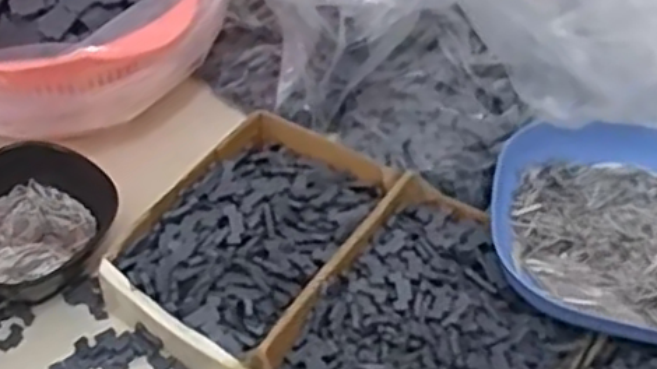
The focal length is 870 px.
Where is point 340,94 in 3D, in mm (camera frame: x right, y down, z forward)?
(7, -62, 605)

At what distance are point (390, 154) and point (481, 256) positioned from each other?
0.09 m

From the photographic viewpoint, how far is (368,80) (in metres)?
0.60

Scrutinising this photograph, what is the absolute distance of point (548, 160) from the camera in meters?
0.54

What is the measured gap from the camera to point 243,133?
0.57 metres

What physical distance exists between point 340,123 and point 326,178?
0.194 ft

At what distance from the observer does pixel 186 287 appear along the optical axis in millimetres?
491

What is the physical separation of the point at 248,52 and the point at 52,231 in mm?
206

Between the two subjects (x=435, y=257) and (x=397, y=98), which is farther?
(x=397, y=98)

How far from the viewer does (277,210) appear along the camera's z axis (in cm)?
54.0

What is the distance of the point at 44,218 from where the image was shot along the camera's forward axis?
538 mm

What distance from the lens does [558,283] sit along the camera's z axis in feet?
1.61

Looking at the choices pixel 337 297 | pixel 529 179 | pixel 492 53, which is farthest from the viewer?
pixel 492 53

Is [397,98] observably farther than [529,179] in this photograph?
Yes

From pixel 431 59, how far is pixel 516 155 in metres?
0.10

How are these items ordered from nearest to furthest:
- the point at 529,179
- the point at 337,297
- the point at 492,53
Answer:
the point at 337,297, the point at 529,179, the point at 492,53

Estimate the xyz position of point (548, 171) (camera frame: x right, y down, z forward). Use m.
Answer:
(0.125, -0.009, 0.536)

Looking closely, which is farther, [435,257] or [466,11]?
[466,11]

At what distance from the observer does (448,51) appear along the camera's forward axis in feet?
1.96

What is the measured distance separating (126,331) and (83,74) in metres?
0.16

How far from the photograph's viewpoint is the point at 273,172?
1.848 ft

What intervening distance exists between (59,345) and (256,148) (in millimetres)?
179

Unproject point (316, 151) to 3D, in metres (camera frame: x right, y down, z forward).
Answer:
(-0.009, -0.022, 0.575)
